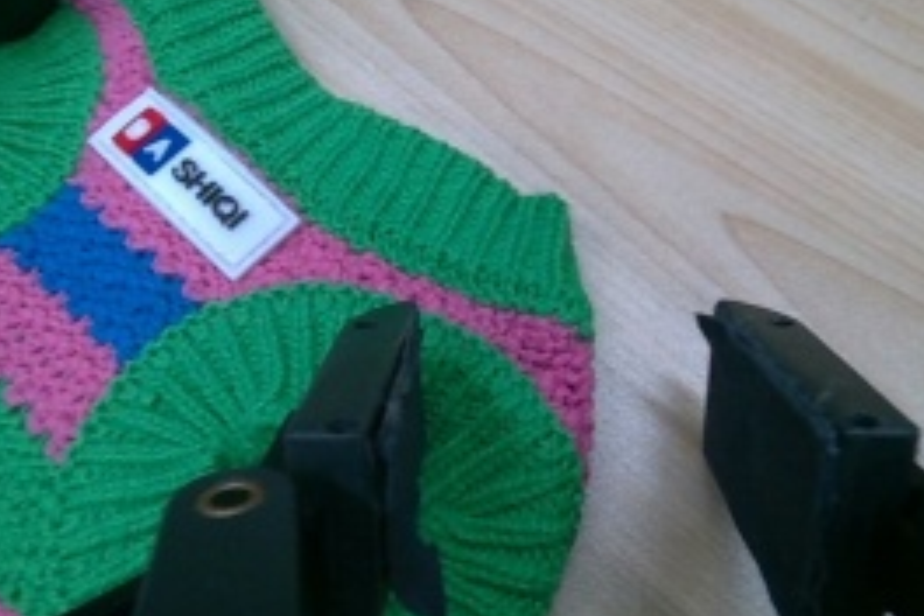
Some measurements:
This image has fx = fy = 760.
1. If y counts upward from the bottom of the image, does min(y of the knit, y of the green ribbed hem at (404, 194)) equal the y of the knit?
Yes
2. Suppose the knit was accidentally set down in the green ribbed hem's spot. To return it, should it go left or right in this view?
Left
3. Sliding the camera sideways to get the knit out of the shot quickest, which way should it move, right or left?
Right
